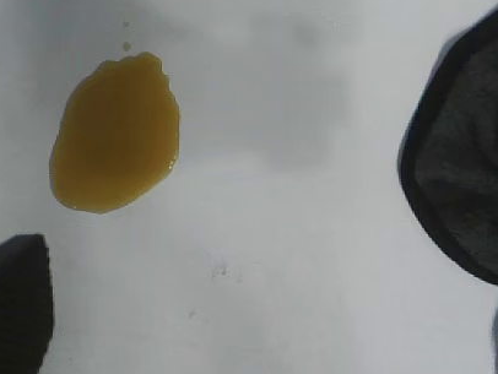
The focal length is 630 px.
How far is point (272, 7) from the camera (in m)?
0.27
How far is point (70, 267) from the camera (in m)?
0.29
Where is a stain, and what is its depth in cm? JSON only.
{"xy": [117, 142], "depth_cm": 26.7}
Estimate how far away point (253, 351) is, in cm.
27.1
